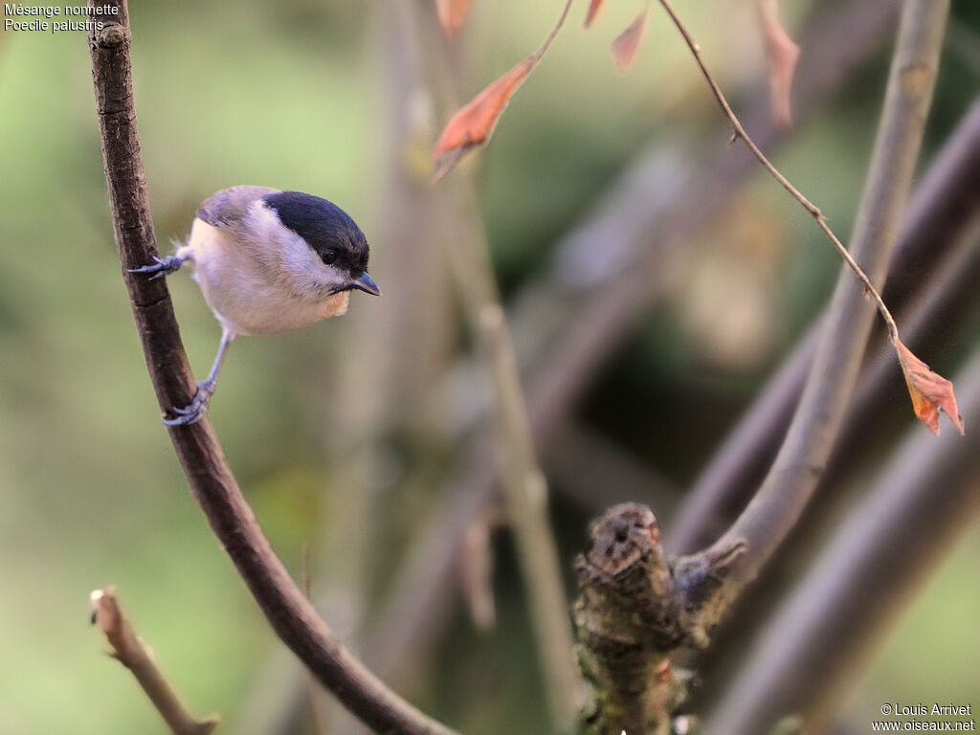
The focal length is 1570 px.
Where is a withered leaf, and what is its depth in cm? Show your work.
Location: (478, 119)
Endpoints: (433, 177), (532, 56)
Apparent span = √((532 - 433)² + (177 - 56)²) = 156 px
Actual span ≈ 3.9 cm
Distance from the camera = focal length × actual span / apparent span = 1570 × 3.9 / 156 = 39.2 cm
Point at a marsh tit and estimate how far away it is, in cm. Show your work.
Location: (268, 267)
Endpoints: (164, 419), (344, 211)
Apparent span = √((344 - 164)² + (419 - 211)²) = 275 px
Actual span ≈ 8.2 cm
Distance from the camera = focal length × actual span / apparent span = 1570 × 8.2 / 275 = 46.8 cm
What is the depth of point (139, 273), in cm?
37.4
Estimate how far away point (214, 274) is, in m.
0.457
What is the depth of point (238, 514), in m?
0.389
